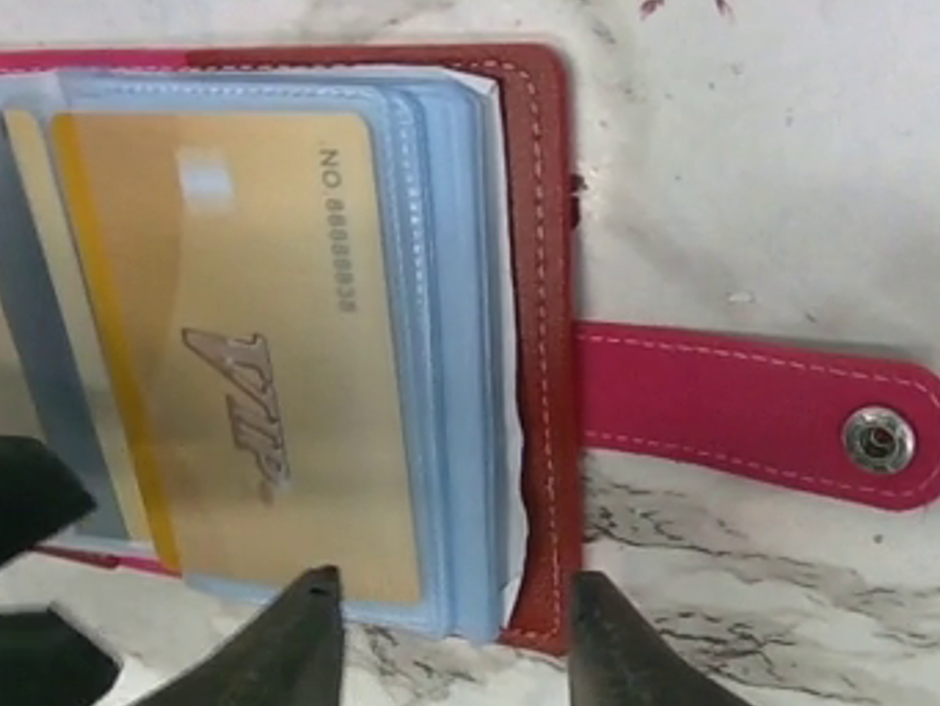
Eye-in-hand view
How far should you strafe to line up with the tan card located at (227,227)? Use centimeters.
3.7 left
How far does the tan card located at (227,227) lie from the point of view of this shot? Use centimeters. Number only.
17.2
